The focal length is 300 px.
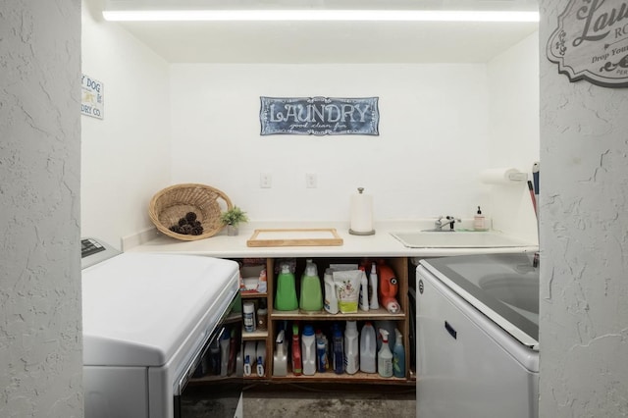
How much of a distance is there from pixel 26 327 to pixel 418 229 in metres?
2.03

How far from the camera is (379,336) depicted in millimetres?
1648

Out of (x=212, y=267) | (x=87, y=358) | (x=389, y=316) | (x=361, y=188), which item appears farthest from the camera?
(x=361, y=188)

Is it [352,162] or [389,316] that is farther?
[352,162]

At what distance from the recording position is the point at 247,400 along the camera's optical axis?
159 cm

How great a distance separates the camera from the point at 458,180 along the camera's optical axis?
2074 mm

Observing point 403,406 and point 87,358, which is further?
point 403,406

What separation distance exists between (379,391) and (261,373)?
650 mm

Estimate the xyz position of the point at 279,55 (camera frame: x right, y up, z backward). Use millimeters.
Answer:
(-222, 979, -1910)

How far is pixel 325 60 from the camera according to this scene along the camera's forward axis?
1.99 metres

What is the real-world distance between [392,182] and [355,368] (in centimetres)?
119

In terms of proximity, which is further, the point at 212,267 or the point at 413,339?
the point at 413,339

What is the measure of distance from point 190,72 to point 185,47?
0.24 metres

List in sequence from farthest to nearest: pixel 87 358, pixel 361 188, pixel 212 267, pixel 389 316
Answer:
pixel 361 188 → pixel 389 316 → pixel 212 267 → pixel 87 358

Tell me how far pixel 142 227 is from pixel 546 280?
6.19ft

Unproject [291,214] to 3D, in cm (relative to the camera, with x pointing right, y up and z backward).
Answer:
(-15, -4, -209)

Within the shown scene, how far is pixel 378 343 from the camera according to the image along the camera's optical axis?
5.41 feet

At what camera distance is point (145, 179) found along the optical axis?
5.82 feet

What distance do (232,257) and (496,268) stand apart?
113cm

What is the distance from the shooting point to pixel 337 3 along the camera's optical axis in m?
1.26

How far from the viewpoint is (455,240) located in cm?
190

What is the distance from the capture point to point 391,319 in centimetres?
158

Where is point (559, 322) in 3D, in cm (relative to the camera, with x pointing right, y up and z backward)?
(33, -15, -40)
